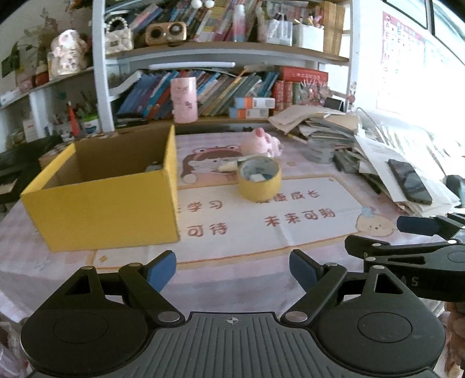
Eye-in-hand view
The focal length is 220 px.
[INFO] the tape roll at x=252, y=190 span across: 8.0cm
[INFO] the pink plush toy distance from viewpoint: 48.1cm
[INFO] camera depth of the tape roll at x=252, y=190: 38.6cm
